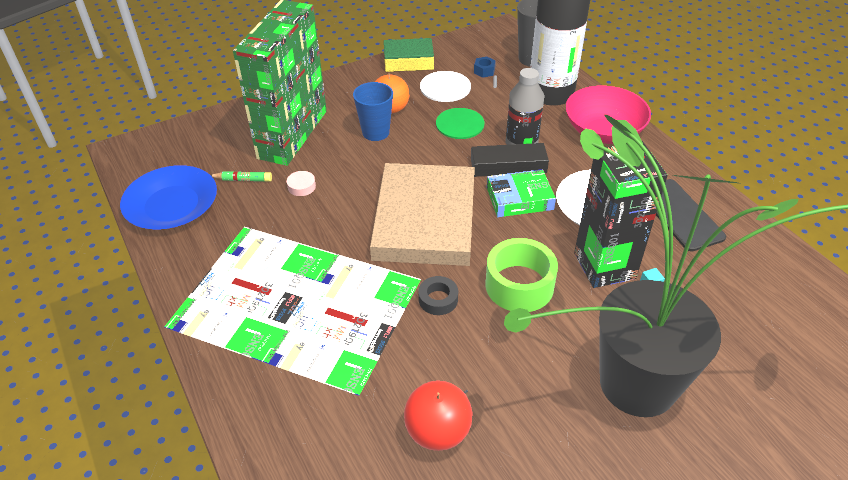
<question>For this image, determine the depth of the plate at (168, 197).</question>
<answer>1.191 metres</answer>
<question>Checking: how far is the coaster at (460, 123) from my camera right now?</question>
<answer>1.320 metres</answer>
<question>The sponge at (408, 54) is how far from the plate at (168, 197)?</question>
<answer>0.533 metres</answer>
